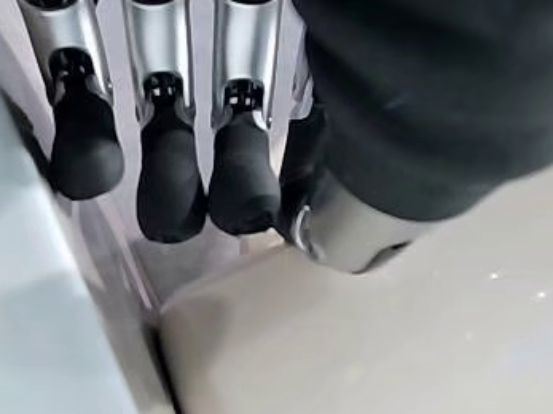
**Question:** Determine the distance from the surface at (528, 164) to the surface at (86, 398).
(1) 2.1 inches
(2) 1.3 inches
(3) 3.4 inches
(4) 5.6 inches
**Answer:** 3

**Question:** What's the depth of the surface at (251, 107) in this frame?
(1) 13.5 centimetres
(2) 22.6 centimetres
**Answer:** 1

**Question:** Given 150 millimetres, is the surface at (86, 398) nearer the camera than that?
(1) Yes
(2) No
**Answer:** 1

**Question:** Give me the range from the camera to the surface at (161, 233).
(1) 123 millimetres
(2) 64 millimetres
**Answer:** 1

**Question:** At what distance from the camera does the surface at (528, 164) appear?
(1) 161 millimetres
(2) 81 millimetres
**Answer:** 2

